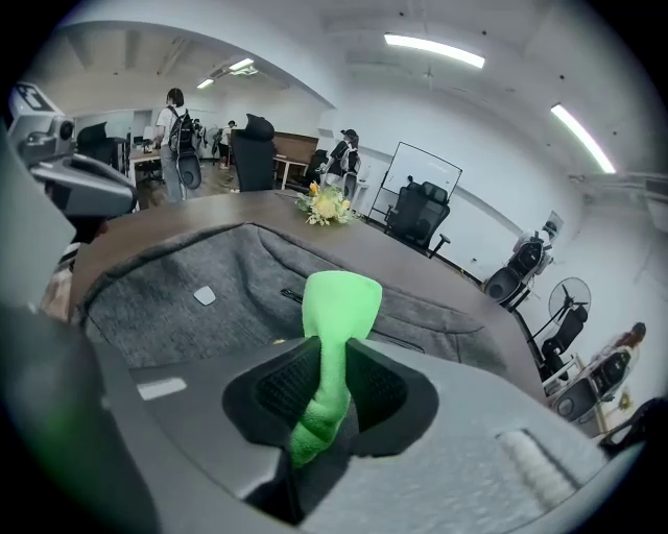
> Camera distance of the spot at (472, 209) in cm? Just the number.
229.7
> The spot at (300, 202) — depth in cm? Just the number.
51.6
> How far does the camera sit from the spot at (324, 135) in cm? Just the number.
294.0
